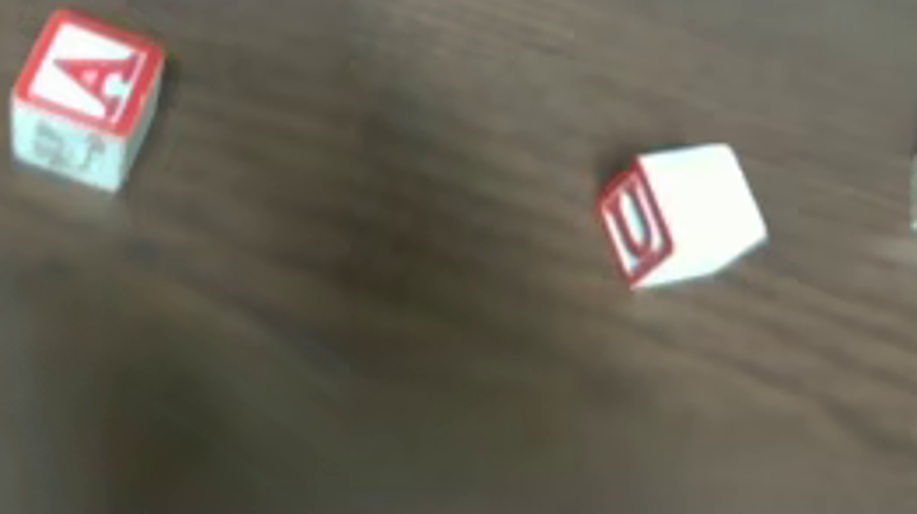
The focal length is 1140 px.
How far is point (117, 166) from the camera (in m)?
0.289
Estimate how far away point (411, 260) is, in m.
0.318
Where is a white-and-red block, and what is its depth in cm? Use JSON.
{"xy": [89, 85], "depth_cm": 28.0}
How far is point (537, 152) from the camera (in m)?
0.345
